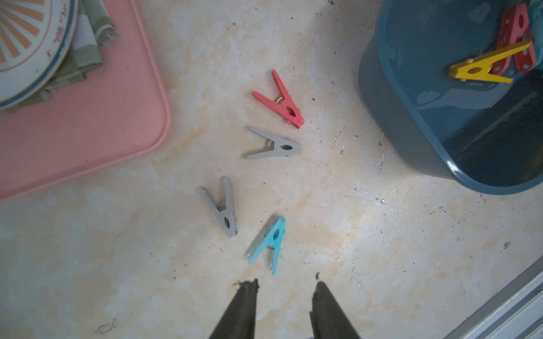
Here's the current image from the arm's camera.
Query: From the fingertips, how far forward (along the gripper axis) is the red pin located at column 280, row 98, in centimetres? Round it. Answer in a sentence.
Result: To be level with the red pin located at column 280, row 98, the gripper must still advance 14 centimetres.
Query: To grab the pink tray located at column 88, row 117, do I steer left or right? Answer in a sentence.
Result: Measured against the claw, the pink tray located at column 88, row 117 lies left.
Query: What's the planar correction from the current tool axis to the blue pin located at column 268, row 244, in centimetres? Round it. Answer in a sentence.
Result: To center the blue pin located at column 268, row 244 on the tool axis, the gripper moves 1 centimetre to the left and 5 centimetres down.
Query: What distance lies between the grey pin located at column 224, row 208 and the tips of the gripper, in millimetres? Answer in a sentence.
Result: The gap between the jaw tips and the grey pin located at column 224, row 208 is about 113 millimetres.
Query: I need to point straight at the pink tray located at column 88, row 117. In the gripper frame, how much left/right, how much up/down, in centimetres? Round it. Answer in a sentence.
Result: The alignment correction needed for the pink tray located at column 88, row 117 in the tool frame is 19 centimetres to the left and 5 centimetres up.
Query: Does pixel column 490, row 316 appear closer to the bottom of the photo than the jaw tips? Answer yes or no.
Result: Yes.
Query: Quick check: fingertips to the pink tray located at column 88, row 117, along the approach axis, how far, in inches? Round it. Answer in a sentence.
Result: The approach depth from the fingertips to the pink tray located at column 88, row 117 is about 5 inches.
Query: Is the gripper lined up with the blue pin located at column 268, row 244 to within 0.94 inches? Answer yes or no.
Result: No.
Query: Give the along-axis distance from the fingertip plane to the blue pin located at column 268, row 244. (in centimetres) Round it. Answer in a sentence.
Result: Only counting the approach direction, the blue pin located at column 268, row 244 is forward of the fingertip plane by 8 centimetres.
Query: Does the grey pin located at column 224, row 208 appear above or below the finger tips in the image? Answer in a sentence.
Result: The grey pin located at column 224, row 208 appears above the finger tips in the image.
